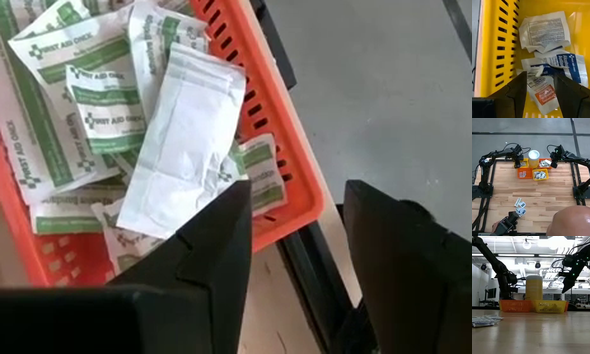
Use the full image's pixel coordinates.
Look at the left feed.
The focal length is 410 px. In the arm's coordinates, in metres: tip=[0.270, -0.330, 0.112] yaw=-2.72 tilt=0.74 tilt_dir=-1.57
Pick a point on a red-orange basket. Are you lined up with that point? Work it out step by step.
Red-orange basket: pixel (276, 131)
Spot straight below the gripper: (204, 220)
Gap right in the picture: about 0.020 m
Gap up in the picture: about 0.036 m
Picture right, in the arm's axes = (cos(yaw), sin(yaw)) = (cos(-2.72), sin(-2.72)) = (-0.912, -0.409)
Picture up, in the arm's axes = (-sin(yaw), cos(yaw)) = (0.409, -0.912)
Move = gap right * picture right + gap up * picture up = 0.020 * (-0.912, -0.409) + 0.036 * (0.409, -0.912) = (-0.004, -0.041) m
Goal = tip + move = (0.270, -0.330) + (-0.004, -0.041) = (0.266, -0.371) m
Distance to move = sqrt((-0.004)^2 + (-0.041)^2) = 0.041 m
Lined up (within 0.02 m)? 0.041 >= 0.02, so no
